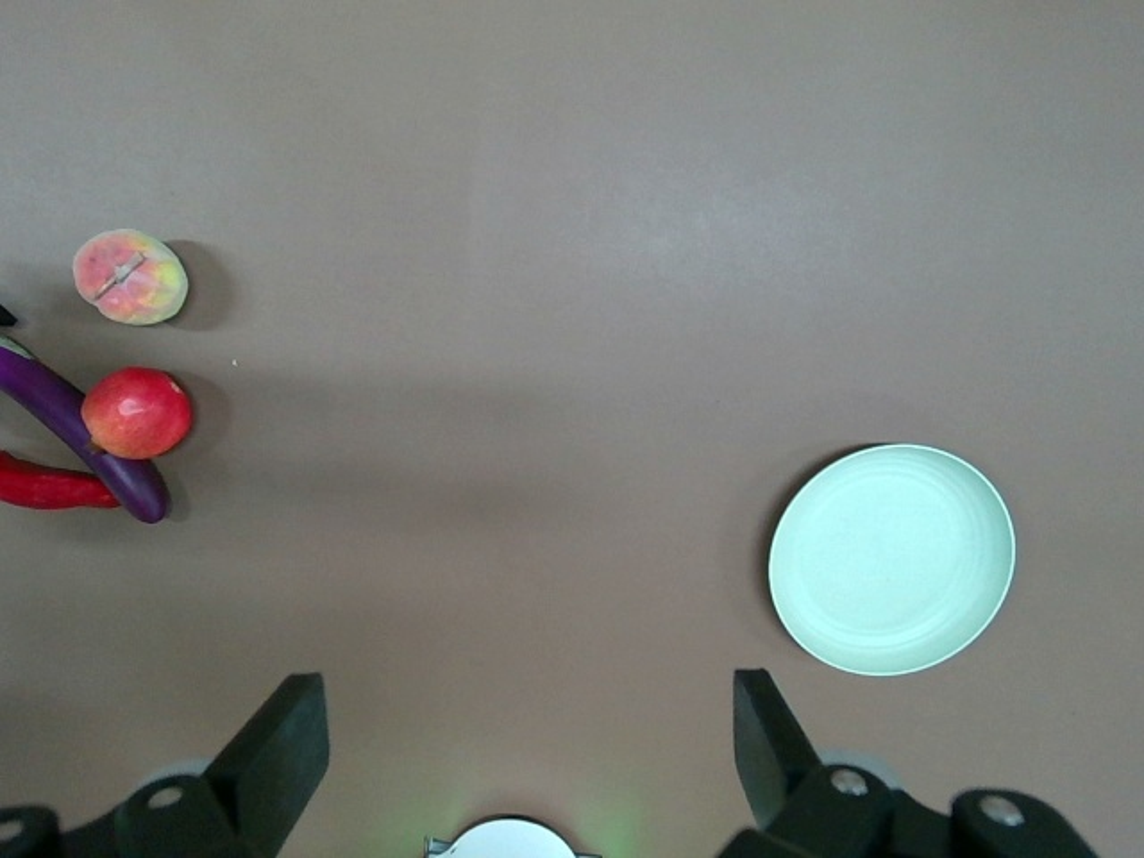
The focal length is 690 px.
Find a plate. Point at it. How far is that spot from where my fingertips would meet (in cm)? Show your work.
Where the fingertips would meet: pixel (530, 683), depth ≈ 16.4 cm
Plate: pixel (896, 544), depth ≈ 64.8 cm
Forward = object depth − fingertip depth = 64.8 − 16.4 = 48.4 cm
Right of the fingertips ≈ 31.2 cm
Down from the fingertips ≈ 4.6 cm
Distance = √(forward² + right² + down²) = √(48.4² + 31.2² + 4.6²) = 57.8 cm
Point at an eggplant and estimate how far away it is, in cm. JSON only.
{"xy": [54, 401], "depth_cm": 59.5}
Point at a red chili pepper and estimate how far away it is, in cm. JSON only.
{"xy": [38, 487], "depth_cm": 60.4}
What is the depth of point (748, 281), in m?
0.604
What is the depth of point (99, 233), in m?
0.609
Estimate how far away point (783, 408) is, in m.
0.626
